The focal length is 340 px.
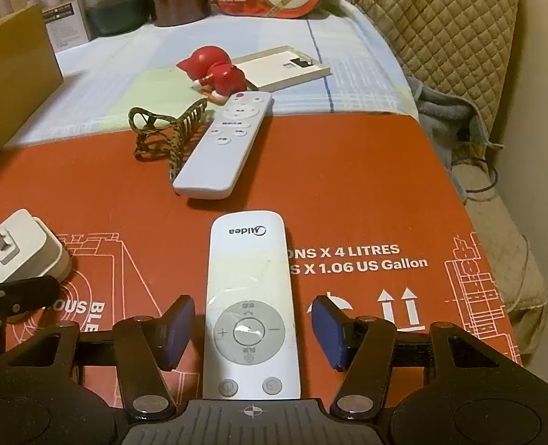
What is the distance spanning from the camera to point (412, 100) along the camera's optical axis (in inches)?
14.51

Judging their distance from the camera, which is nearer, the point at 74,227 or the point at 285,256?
the point at 285,256

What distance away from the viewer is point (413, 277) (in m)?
0.184

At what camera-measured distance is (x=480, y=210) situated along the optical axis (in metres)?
0.639

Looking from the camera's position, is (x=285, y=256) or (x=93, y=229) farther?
(x=93, y=229)

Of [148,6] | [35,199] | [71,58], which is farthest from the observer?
[148,6]

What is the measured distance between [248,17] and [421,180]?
0.448 meters

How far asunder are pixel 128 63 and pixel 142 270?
14.08 inches

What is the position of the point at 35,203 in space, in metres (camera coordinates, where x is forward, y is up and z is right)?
(0.241, 0.016, -0.198)

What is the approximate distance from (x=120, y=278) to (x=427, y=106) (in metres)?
0.655

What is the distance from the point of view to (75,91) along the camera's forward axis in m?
0.377

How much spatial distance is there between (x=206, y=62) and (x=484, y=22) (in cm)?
60.4

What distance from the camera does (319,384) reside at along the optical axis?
0.147 m

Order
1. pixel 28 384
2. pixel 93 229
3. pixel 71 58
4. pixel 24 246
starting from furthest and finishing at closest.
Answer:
pixel 71 58
pixel 93 229
pixel 24 246
pixel 28 384

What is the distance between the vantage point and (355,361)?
0.075 metres

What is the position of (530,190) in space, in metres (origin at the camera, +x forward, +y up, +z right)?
(0.656, 0.073, 0.603)

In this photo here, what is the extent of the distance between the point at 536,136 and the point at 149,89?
78.1cm

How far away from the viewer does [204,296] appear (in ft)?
0.597

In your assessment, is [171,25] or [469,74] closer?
[171,25]

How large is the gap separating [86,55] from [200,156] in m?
0.418

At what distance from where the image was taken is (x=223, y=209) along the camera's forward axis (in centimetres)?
22.5

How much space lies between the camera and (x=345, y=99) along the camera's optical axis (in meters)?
0.307

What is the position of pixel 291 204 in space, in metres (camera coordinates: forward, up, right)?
(0.225, 0.012, 0.011)
